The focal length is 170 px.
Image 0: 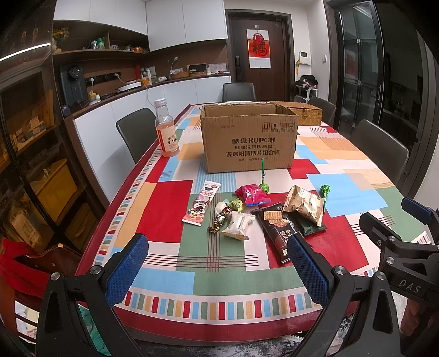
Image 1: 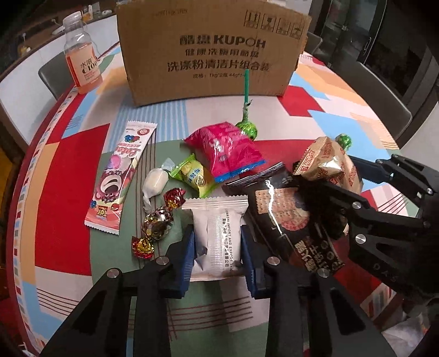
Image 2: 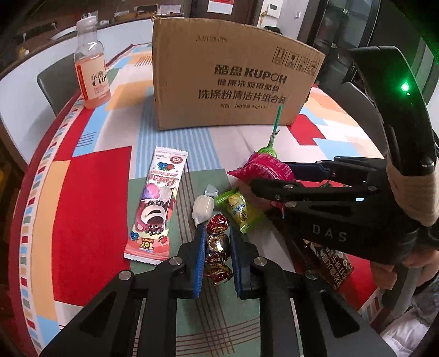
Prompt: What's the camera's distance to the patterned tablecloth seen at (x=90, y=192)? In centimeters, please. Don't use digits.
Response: Fifteen centimetres

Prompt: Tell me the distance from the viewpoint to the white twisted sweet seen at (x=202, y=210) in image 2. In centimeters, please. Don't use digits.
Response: Fifteen centimetres

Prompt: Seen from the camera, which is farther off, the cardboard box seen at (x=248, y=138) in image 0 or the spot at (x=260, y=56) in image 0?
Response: The spot at (x=260, y=56) in image 0

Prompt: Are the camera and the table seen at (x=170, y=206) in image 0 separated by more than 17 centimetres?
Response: Yes

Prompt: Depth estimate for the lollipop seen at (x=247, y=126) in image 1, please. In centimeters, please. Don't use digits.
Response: Sixteen centimetres

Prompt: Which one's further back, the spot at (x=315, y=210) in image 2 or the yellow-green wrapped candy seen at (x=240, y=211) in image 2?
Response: The yellow-green wrapped candy seen at (x=240, y=211) in image 2

